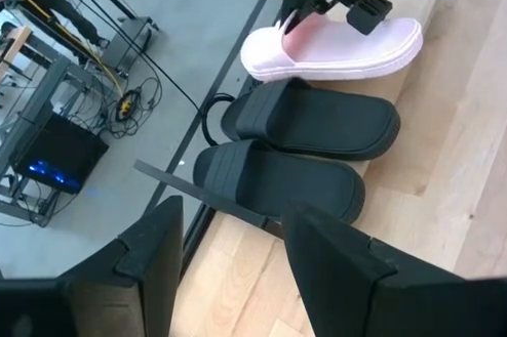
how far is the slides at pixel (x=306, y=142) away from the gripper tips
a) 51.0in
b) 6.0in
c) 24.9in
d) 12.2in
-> d)
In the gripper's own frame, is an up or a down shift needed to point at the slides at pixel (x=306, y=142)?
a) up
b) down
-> b)
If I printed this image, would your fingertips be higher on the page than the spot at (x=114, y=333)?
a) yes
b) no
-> a)
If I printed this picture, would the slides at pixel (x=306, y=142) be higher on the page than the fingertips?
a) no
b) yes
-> b)
